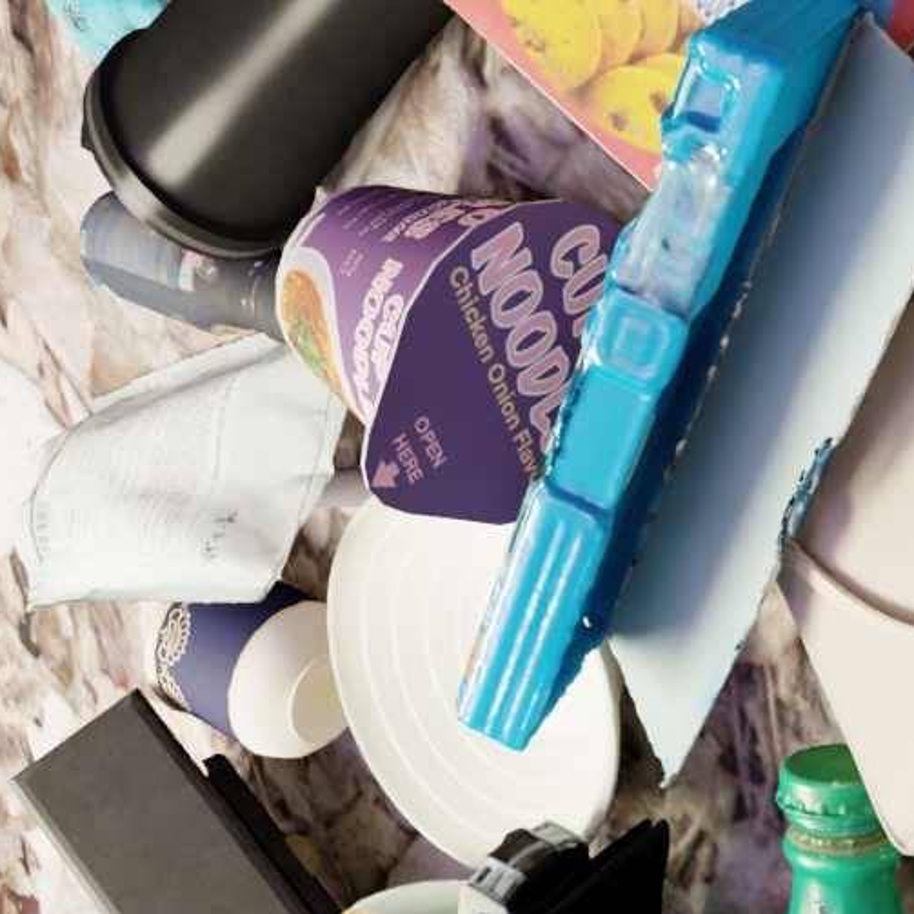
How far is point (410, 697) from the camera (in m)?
0.69
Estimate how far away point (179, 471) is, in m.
0.81
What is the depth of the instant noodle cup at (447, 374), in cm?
64.9
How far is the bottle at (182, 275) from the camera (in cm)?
78.8
